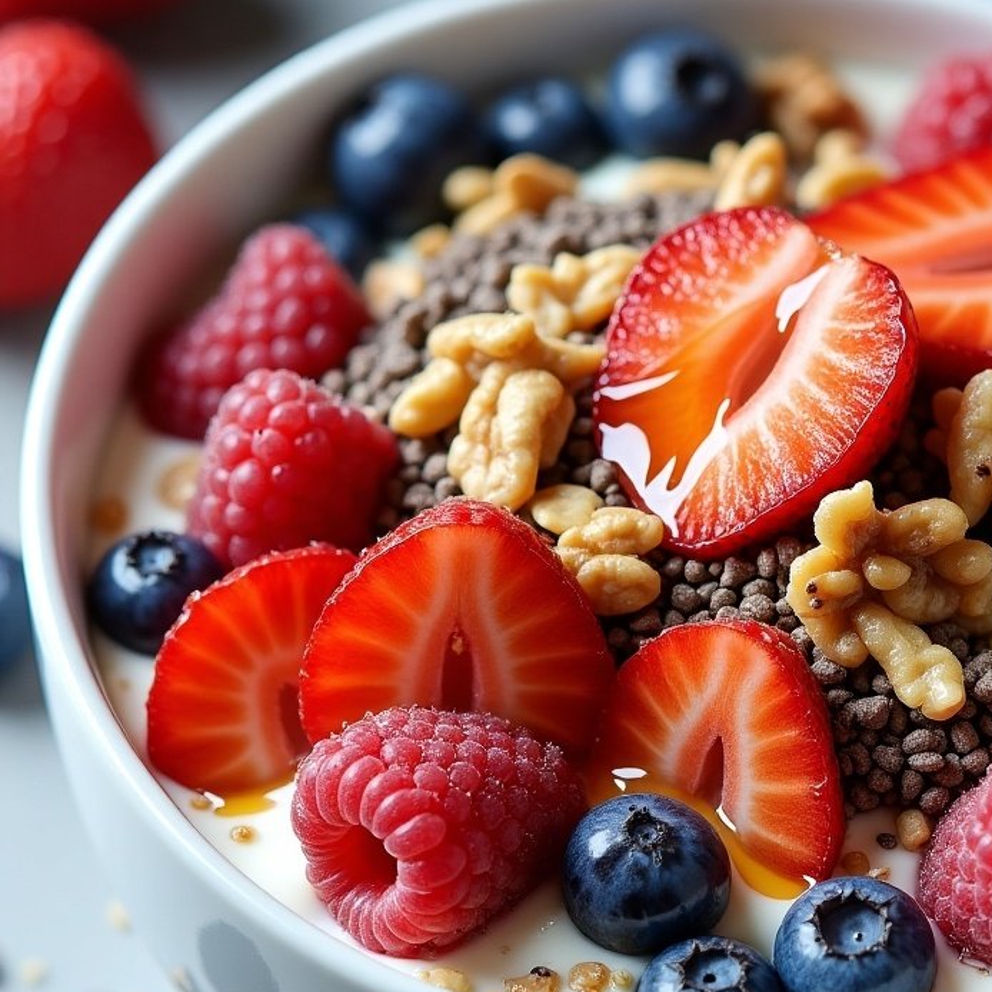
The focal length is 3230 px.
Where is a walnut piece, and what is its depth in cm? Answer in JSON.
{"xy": [896, 591], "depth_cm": 29.1}
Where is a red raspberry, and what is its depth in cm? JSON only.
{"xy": [430, 824], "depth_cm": 27.2}
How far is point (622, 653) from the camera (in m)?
0.297
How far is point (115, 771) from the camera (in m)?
0.286
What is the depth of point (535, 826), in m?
0.282
